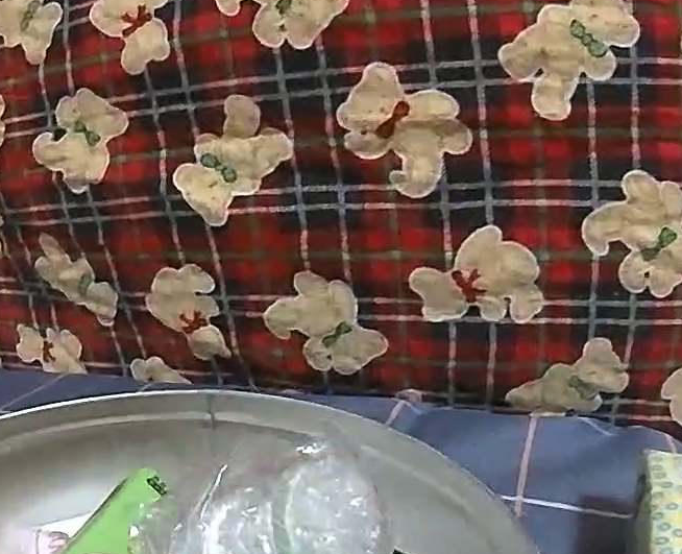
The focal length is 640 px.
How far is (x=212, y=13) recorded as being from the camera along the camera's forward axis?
13.83 inches

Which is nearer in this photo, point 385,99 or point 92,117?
point 385,99

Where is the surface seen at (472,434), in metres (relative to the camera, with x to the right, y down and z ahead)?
(0.078, 0.089, 0.360)

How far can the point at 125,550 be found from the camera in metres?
0.185

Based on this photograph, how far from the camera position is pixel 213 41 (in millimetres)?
355

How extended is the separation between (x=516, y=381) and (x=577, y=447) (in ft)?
0.186

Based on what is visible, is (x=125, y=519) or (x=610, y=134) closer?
(x=125, y=519)

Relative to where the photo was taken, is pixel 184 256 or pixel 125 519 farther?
pixel 184 256

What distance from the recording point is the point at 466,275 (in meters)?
0.363

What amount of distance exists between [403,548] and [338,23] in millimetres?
268

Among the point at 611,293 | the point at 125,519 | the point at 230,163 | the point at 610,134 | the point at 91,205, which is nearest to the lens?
the point at 125,519

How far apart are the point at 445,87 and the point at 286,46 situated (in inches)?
3.52

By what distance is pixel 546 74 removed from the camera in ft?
1.047

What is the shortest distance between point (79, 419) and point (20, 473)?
3.8 centimetres

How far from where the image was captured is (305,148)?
0.364 metres

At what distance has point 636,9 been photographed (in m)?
0.297

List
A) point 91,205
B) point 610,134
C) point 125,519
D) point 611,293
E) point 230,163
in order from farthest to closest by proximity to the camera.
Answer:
point 91,205, point 230,163, point 611,293, point 610,134, point 125,519

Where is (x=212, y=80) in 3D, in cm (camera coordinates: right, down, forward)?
(-7.2, -11.9, 36.3)

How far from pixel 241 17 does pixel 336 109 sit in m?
0.077

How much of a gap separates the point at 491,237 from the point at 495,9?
127mm

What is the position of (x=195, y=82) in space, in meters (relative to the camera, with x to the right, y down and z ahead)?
(-0.082, -0.119, 0.366)

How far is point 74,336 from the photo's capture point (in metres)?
0.478

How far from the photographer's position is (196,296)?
0.416 m
